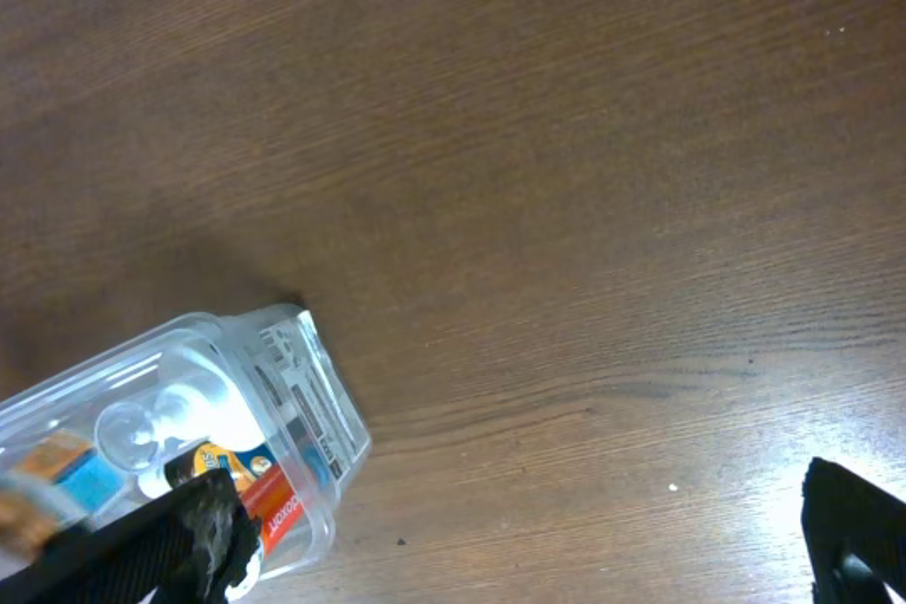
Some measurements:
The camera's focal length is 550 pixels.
Distance from the claw tips to the container at (220, 380) is estimated at 197 millimeters.
